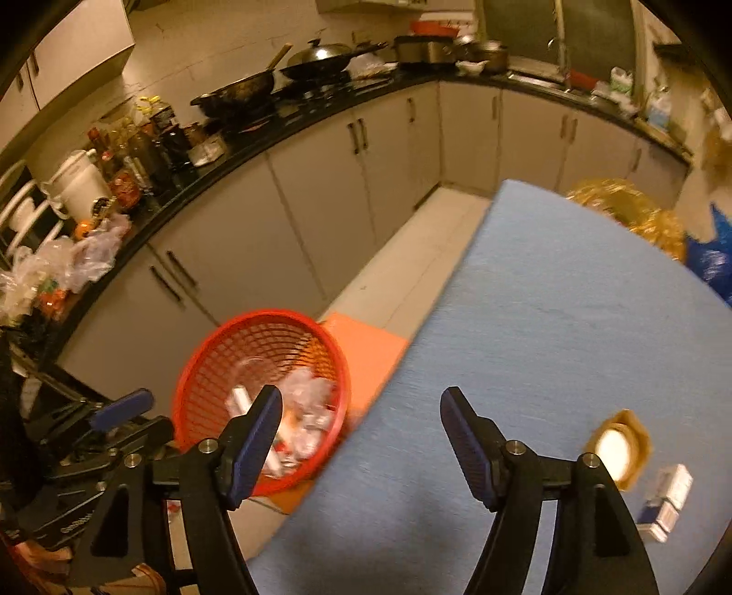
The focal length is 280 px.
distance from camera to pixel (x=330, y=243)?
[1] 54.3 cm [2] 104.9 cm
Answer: 2
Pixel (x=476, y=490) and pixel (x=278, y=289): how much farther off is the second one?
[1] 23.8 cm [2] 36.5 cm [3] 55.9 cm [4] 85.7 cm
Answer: 4
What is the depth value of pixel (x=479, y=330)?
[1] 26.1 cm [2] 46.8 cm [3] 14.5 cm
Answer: 1
